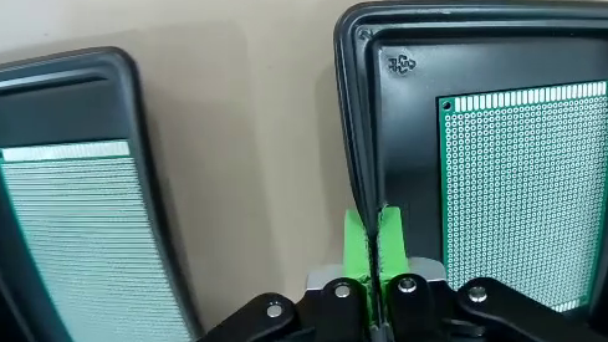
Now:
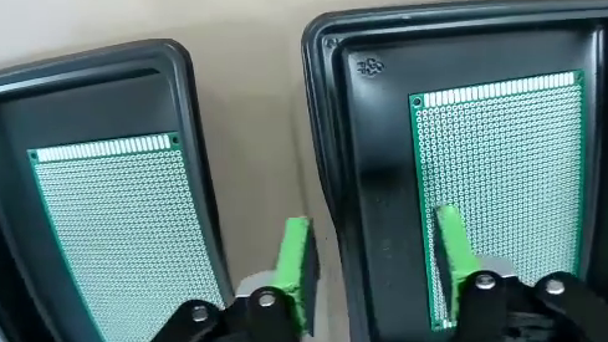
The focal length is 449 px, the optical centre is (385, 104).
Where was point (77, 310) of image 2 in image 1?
[45, 308]
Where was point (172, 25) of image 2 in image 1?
[129, 28]
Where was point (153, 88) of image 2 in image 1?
[106, 95]
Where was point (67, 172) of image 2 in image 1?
[31, 173]
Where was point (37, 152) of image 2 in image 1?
[3, 151]
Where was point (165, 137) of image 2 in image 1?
[120, 143]
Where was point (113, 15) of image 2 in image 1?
[73, 16]
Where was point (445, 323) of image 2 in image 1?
out of view
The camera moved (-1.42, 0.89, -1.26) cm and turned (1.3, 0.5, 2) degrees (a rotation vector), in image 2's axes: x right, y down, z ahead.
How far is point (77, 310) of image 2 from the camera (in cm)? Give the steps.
Same point in image 1: (45, 308)
Lens distortion: too large to triangulate
Depth by eye: about 16.9 cm
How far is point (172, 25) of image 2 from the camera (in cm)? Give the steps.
Same point in image 1: (129, 28)
Lens distortion: too large to triangulate
Depth by eye: about 15.5 cm
